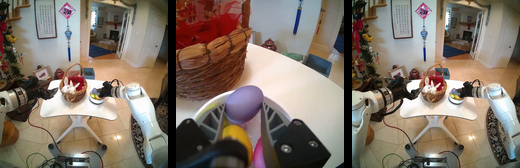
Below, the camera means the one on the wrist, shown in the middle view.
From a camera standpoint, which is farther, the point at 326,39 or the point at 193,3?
the point at 326,39

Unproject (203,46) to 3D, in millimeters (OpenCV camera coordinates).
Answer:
(-73, -49, 109)

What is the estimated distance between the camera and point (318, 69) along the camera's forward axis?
137.4 centimetres

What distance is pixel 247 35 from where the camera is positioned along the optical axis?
16.5cm

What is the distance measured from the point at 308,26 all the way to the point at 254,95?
53.45 inches

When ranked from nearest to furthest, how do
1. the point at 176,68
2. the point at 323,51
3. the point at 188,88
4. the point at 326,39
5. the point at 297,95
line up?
1. the point at 176,68
2. the point at 188,88
3. the point at 297,95
4. the point at 326,39
5. the point at 323,51

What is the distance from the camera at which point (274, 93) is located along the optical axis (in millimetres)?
222

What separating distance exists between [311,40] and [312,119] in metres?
1.31

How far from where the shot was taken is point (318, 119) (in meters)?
0.18

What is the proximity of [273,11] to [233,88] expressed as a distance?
1337mm

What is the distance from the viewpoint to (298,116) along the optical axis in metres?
0.19

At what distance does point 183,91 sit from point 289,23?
1.39 meters

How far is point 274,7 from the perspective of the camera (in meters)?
1.09

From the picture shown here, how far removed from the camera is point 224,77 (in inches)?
6.68

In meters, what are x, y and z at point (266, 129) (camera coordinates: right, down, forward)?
(0.006, 0.037, 0.077)

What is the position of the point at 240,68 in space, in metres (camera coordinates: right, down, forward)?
(-0.044, -0.036, 0.211)

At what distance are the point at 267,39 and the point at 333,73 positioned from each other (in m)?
1.34

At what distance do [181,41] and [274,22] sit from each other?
4.397ft

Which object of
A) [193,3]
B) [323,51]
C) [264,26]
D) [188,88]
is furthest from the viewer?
[323,51]

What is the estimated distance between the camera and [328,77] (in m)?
1.60

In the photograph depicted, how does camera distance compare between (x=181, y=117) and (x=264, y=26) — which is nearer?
(x=181, y=117)

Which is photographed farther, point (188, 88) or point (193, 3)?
point (193, 3)

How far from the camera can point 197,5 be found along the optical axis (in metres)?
0.76
